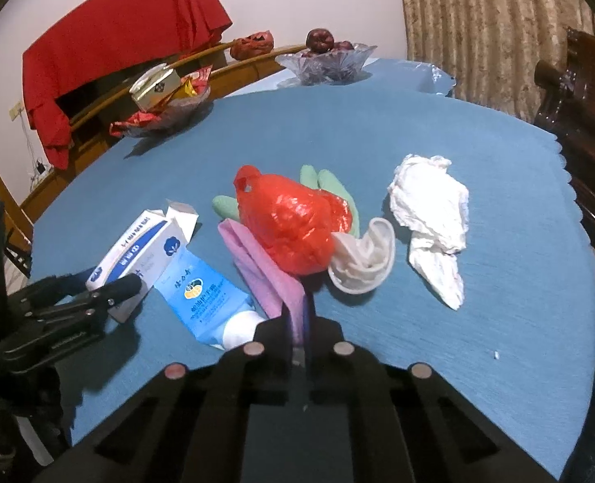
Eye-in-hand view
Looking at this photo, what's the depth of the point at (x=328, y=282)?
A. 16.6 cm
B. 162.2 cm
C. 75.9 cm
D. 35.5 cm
A.
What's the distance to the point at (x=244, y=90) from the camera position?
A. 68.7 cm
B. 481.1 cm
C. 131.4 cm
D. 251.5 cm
A.
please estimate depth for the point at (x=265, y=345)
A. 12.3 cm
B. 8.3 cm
B.
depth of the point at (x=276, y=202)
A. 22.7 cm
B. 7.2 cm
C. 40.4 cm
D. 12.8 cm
D.
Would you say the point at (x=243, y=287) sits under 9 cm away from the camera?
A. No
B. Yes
A.
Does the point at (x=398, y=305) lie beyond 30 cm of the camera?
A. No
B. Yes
A.
